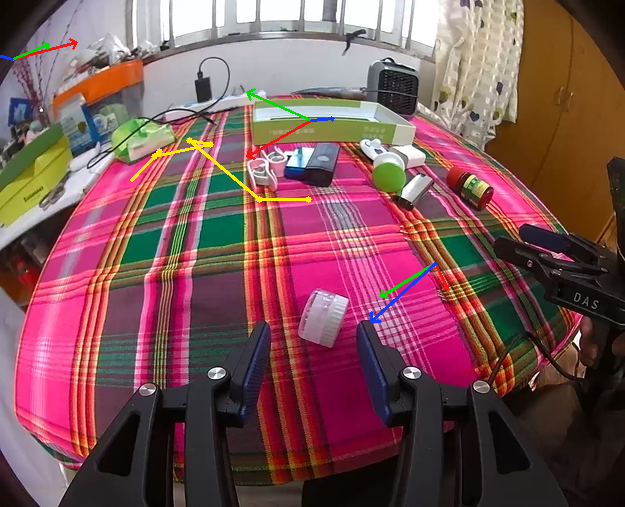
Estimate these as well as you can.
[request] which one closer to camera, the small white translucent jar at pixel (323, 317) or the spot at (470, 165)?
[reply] the small white translucent jar at pixel (323, 317)
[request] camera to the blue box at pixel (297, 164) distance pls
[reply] 22.1 cm
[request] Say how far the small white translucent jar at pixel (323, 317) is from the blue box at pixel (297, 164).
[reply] 16.7 cm
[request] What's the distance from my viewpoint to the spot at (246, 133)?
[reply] 32.0 cm
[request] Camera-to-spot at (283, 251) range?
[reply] 16.7 cm
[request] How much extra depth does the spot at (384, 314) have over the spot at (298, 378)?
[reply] 2.5 cm
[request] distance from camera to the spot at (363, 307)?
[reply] 14.0 cm
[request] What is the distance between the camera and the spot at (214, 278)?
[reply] 14.9 cm
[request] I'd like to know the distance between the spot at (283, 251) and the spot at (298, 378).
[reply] 8.7 cm
